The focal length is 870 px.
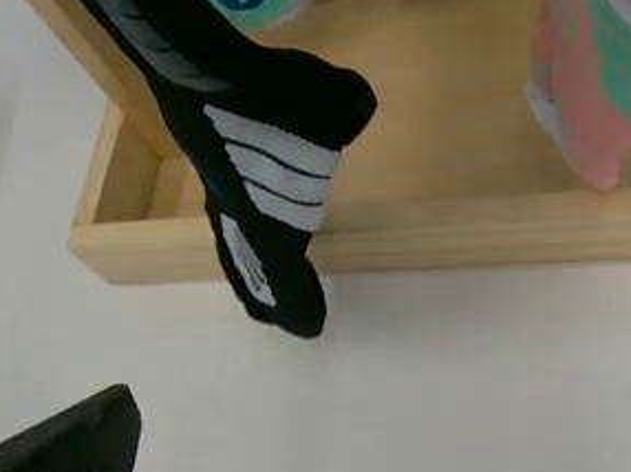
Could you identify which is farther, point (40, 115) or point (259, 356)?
point (40, 115)

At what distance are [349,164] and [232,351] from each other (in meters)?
0.14

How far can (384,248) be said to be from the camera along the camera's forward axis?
47.7cm

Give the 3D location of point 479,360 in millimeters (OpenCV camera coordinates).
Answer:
(88, 67, 454)

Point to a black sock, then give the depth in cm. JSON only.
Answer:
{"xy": [168, 12], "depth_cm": 25.0}

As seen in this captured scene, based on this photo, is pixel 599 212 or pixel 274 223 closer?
pixel 274 223

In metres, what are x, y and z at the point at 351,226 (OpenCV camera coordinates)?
(0.020, -0.005, 0.468)

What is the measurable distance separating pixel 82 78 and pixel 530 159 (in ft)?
1.18

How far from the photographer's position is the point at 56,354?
1.839ft

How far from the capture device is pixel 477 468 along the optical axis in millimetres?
425

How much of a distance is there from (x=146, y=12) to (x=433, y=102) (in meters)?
0.33

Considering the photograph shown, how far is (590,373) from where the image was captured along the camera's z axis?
42.8 centimetres

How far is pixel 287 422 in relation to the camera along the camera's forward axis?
477 millimetres

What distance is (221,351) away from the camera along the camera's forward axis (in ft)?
1.70

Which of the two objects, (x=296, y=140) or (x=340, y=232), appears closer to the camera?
(x=296, y=140)

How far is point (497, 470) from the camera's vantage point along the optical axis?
0.42m

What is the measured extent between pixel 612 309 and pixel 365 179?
175 mm

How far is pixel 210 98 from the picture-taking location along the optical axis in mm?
298
